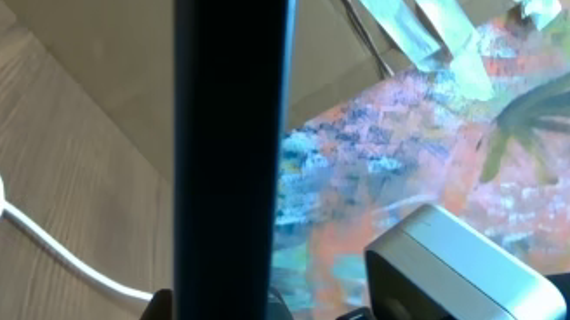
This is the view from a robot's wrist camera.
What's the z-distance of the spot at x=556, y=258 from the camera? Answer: 139.5 centimeters
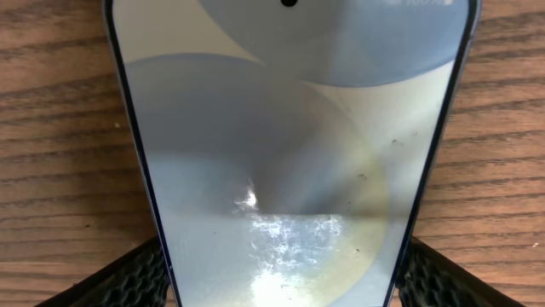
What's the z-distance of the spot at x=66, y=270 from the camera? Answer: 10.1 centimeters
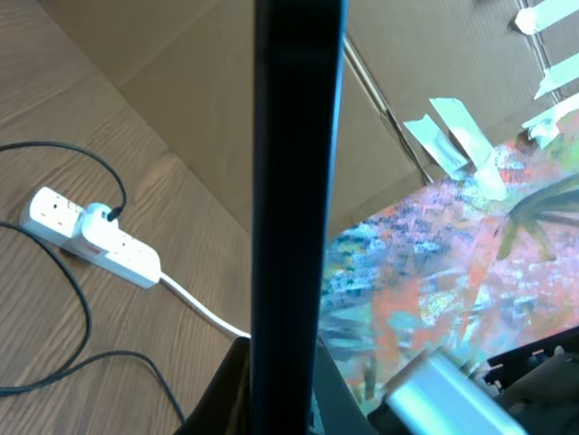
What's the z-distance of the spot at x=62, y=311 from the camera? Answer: 43.9 centimeters
